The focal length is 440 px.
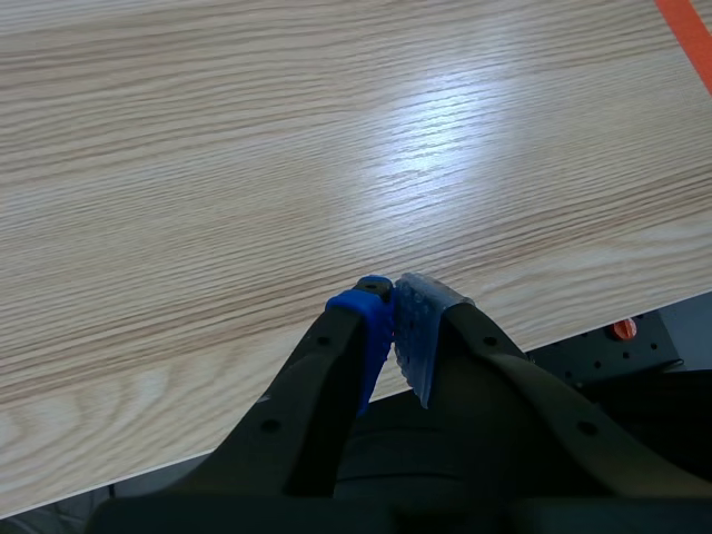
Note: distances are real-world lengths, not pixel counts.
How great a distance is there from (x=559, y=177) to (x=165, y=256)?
0.172 m

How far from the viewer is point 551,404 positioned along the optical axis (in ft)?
0.227

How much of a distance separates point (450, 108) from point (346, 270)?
0.092 m

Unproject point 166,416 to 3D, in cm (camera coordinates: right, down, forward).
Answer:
(-7.0, 5.1, 15.7)

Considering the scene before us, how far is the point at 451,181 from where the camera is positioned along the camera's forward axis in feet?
0.625

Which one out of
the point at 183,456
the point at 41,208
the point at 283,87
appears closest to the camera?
the point at 183,456

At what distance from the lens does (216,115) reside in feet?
0.626

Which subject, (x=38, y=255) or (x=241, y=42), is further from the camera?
(x=241, y=42)

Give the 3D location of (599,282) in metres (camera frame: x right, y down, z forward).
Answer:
(0.101, 0.003, 0.183)

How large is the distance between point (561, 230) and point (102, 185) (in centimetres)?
19.4

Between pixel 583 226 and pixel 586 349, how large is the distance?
0.241 meters

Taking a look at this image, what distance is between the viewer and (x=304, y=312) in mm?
171

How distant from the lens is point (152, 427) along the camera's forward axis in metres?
0.156

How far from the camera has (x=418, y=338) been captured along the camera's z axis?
0.113 m

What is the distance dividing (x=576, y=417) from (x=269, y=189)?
14.9 centimetres

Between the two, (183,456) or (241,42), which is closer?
(183,456)

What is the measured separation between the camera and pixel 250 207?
0.181 m

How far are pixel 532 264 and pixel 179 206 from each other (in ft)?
0.485

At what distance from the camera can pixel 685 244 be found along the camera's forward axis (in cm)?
19.1

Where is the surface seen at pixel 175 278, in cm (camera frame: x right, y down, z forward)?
(-7.2, 0.1, 17.0)

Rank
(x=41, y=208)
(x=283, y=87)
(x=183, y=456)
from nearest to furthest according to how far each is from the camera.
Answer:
(x=183, y=456) < (x=41, y=208) < (x=283, y=87)

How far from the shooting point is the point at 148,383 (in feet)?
0.523
